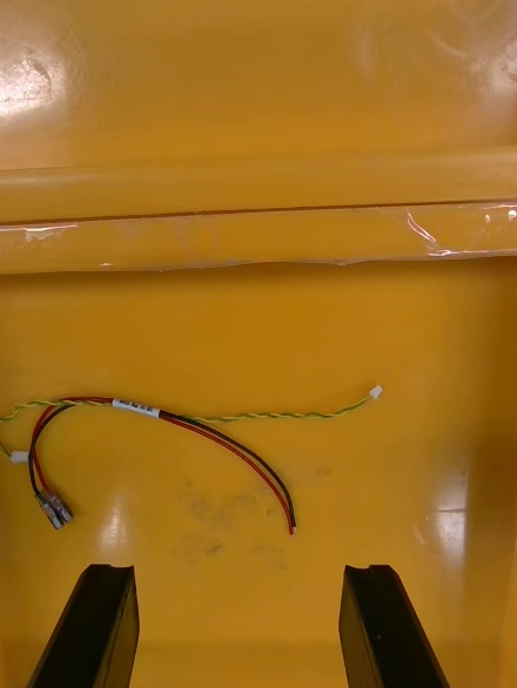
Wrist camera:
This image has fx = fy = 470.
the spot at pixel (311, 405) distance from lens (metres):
0.23
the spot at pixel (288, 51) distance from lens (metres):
0.18
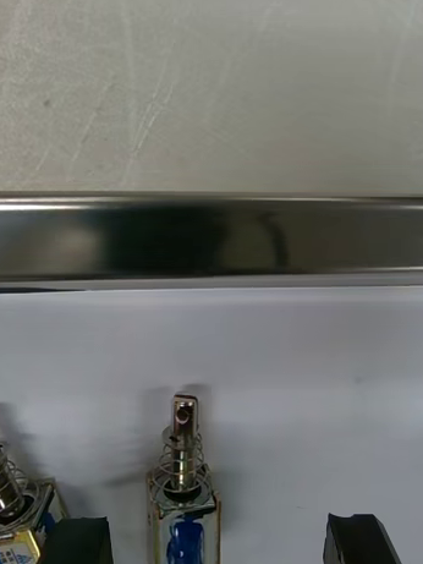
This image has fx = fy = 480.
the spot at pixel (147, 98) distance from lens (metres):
0.09
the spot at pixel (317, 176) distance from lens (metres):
0.10
